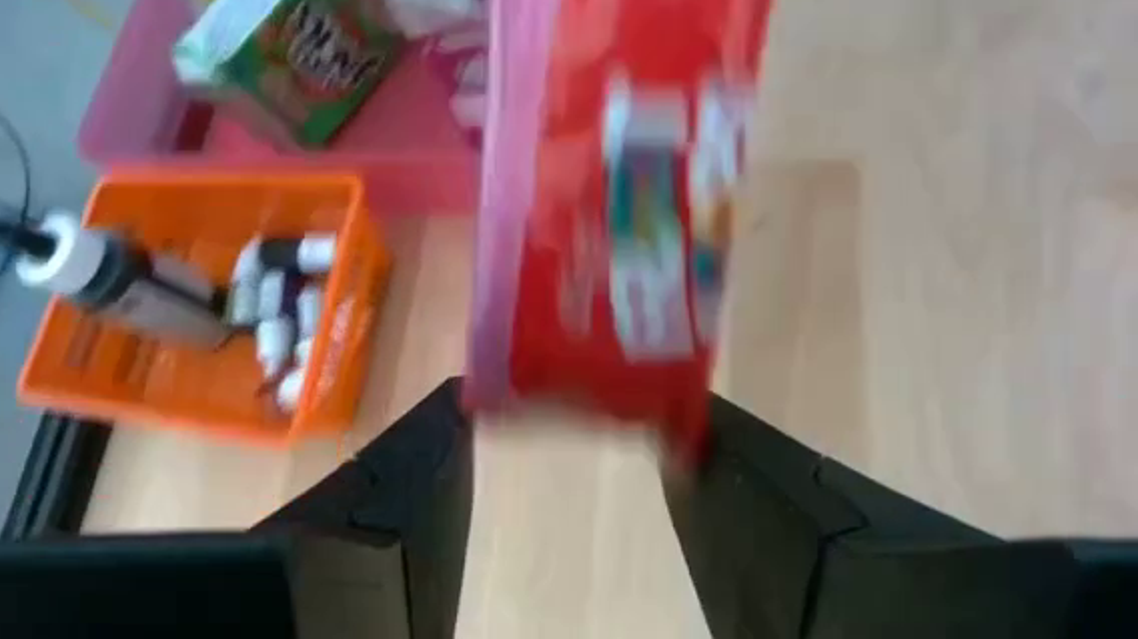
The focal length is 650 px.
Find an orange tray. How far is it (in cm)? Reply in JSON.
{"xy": [107, 375], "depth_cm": 30.4}
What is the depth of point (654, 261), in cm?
7.3
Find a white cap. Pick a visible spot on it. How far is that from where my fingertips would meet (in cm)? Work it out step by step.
Where the fingertips would meet: pixel (562, 398), depth ≈ 11.0 cm
White cap: pixel (63, 275), depth ≈ 25.2 cm
Forward = object depth - fingertip depth = 25.2 - 11.0 = 14.2 cm
Right of the fingertips ≈ -18.2 cm
Down from the fingertips ≈ -2.3 cm
Total distance = sqrt(forward^2 + right^2 + down^2) = sqrt(14.2^2 + (-18.2)^2 + (-2.3)^2) = 23.2 cm
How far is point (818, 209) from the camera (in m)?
0.245
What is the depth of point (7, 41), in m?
2.022
